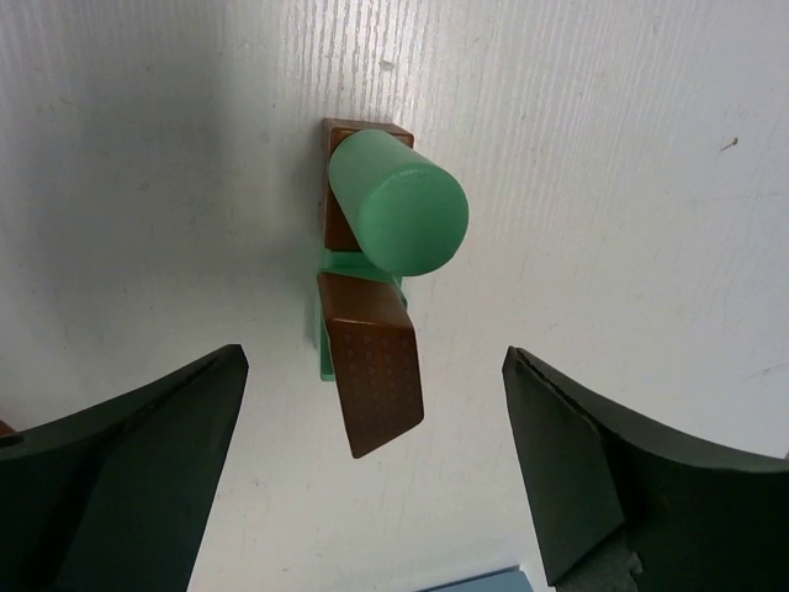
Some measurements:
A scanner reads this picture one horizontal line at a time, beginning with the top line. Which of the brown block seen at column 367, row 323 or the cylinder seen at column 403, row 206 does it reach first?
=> The cylinder
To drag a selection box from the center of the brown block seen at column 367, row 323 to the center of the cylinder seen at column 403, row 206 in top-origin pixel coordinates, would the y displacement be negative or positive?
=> Negative
